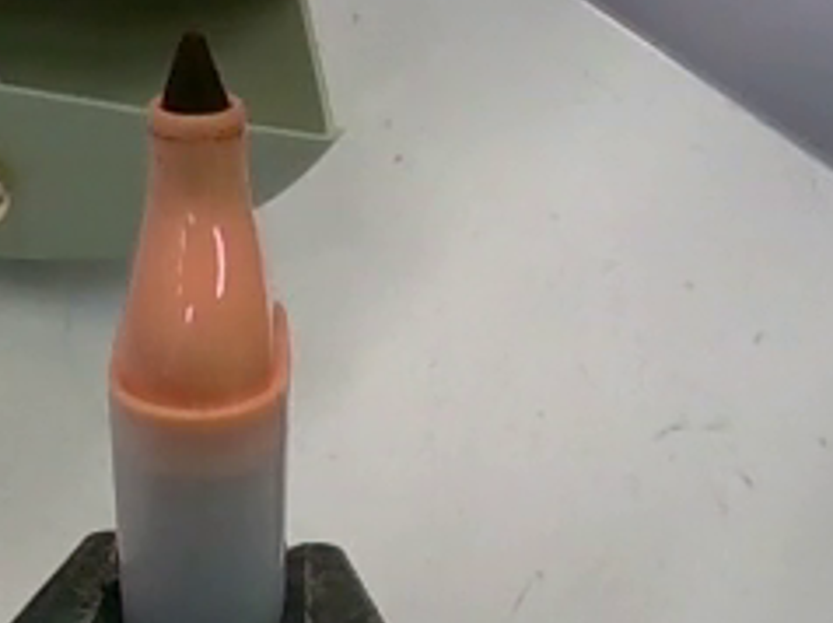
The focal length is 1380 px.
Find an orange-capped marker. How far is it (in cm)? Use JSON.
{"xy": [197, 372], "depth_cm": 10.6}
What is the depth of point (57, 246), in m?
0.46
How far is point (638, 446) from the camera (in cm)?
53.6
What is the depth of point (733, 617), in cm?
50.0
